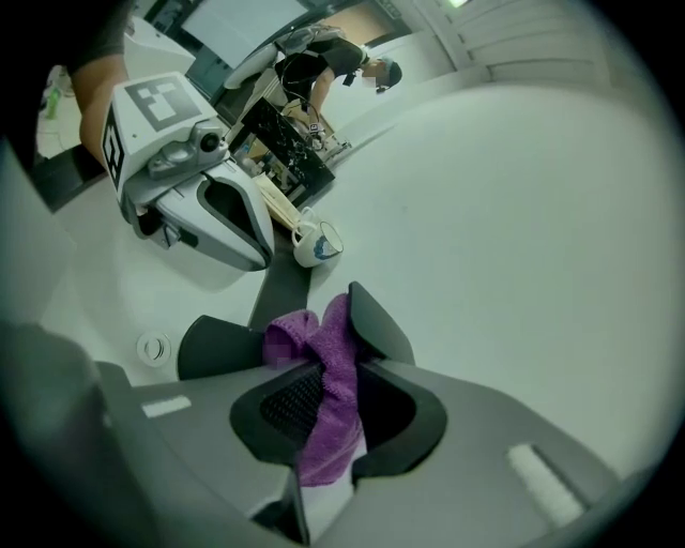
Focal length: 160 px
Q1. I want to know how far the purple cloth at (320, 344) is from the camera. A rough figure will do.
A1. It's roughly 4 inches from the lens.

Q2. I want to know how far point (274, 128) is from the camera. A rough figure will do.
A2. It's roughly 20 inches from the lens.

Q3. I want to know how far point (238, 169) is from the camera. A rough figure will do.
A3. It's roughly 5 inches from the lens.

Q4. I want to know how far point (406, 330) is from the camera. A rough figure will do.
A4. It's roughly 7 inches from the lens.

